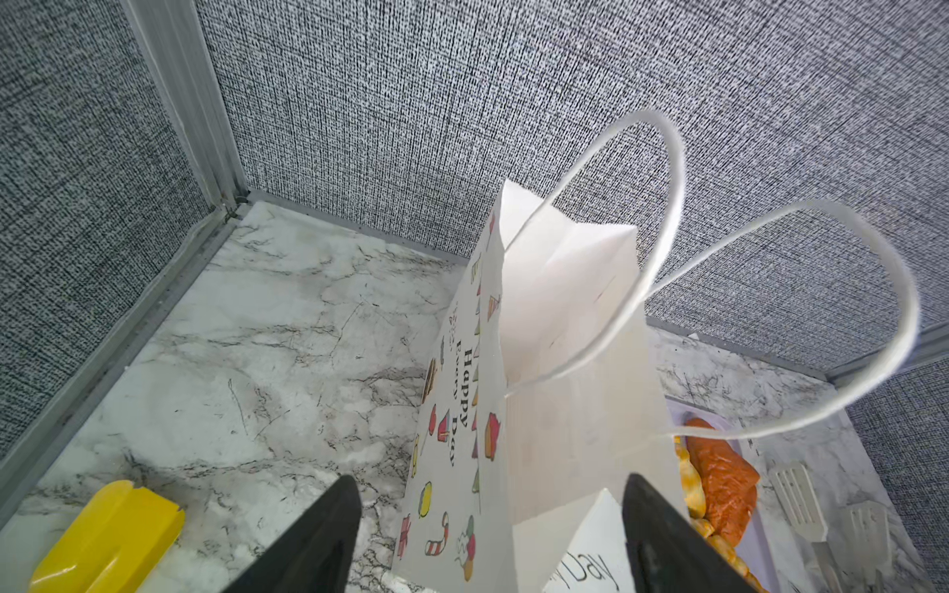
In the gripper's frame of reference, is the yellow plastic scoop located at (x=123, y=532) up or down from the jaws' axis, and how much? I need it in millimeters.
177 millimeters down
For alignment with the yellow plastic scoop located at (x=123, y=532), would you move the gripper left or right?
Left
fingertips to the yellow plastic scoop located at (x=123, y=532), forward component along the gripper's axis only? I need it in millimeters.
Approx. 99 millimeters
